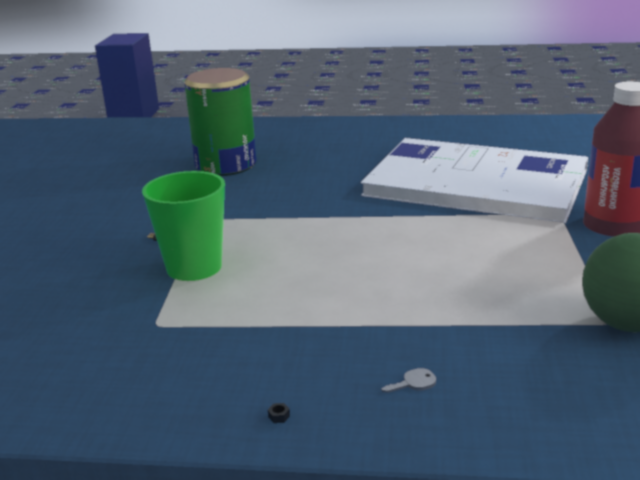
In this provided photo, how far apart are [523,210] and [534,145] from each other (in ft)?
0.684

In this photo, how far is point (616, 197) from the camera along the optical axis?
73.0 cm

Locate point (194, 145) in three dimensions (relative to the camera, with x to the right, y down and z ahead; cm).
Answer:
(-14.6, -11.0, 92.6)

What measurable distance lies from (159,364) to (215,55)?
470.3cm

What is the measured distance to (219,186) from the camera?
27.85 inches

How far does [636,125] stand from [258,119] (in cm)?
55.2

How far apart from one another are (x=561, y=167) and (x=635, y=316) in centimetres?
32.3

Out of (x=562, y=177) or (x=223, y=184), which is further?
(x=562, y=177)

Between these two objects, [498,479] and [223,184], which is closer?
[498,479]

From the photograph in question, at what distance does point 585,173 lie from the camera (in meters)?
0.886

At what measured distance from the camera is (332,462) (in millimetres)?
494

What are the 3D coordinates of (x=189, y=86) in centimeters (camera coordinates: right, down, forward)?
(-14.6, -17.1, 89.0)

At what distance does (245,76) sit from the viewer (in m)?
0.904

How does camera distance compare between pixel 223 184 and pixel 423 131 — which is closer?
pixel 223 184

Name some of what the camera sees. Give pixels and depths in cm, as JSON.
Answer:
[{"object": "cup", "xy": [188, 222], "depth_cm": 67.3}, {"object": "nut", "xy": [278, 412], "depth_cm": 53.9}]

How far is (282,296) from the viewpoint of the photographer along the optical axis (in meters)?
0.677

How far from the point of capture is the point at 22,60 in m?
5.214

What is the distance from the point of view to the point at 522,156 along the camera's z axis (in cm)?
89.8
